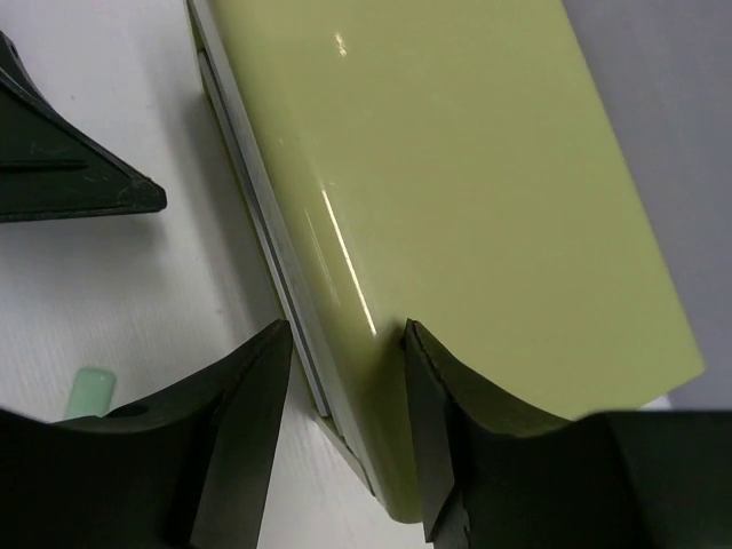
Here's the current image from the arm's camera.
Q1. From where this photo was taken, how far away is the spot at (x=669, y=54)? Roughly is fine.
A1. About 34cm.

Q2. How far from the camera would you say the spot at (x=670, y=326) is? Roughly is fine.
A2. About 18cm.

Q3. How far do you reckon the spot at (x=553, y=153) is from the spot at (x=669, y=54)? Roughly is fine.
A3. About 25cm.

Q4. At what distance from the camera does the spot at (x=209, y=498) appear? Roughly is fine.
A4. About 7cm.

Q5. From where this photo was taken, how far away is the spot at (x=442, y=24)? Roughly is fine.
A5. About 17cm.

